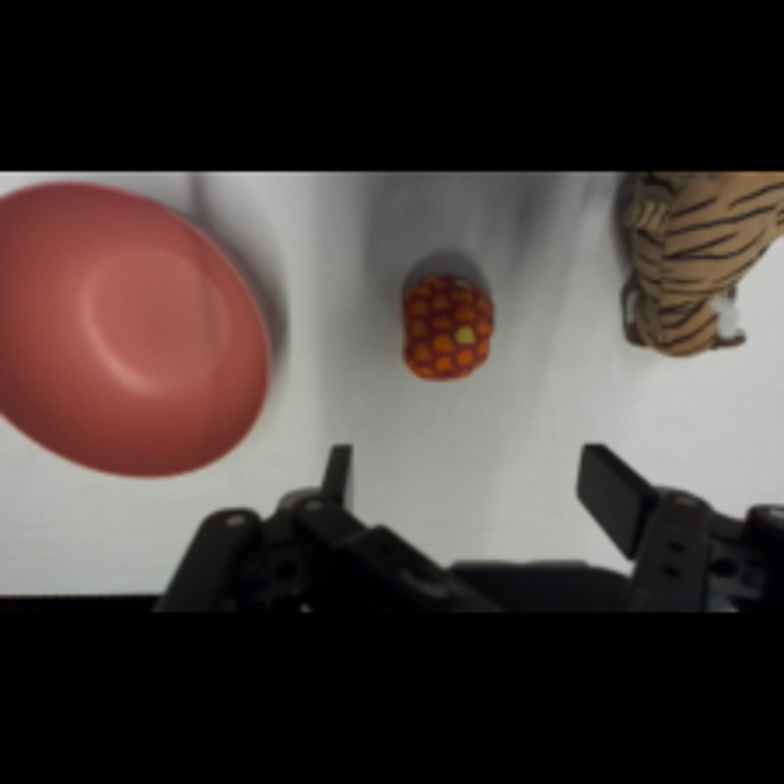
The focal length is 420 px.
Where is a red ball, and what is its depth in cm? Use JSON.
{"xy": [449, 327], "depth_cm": 25.1}
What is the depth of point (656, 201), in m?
0.212
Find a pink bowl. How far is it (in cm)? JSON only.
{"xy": [127, 330], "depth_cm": 29.1}
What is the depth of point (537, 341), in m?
0.304
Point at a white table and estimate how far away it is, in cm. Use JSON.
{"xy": [526, 404], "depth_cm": 32.4}
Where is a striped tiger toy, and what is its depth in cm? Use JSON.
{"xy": [698, 260], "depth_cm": 22.4}
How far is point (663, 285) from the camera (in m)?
0.242
